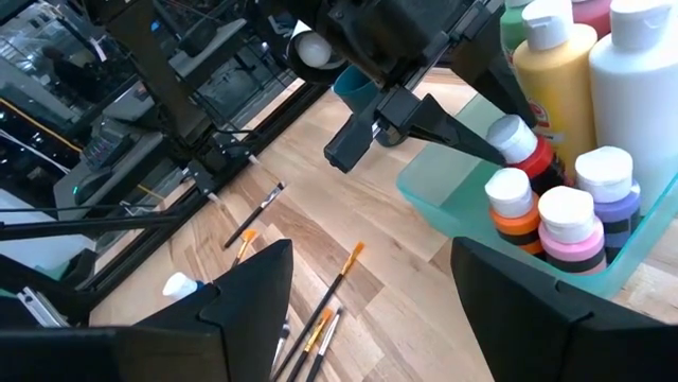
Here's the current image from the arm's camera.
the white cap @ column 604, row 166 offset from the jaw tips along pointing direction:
9.1 cm
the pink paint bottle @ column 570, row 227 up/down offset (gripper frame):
2.9 cm down
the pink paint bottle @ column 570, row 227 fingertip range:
13.6 cm
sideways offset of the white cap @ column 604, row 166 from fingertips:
13.7 cm to the right
